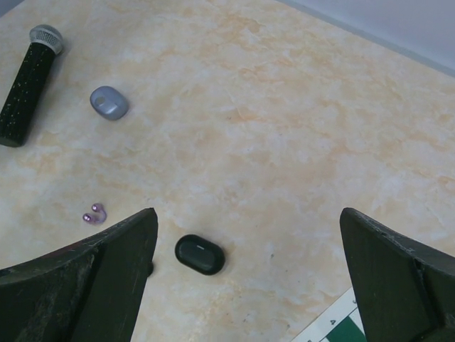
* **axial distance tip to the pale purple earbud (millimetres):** 144
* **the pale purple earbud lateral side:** left
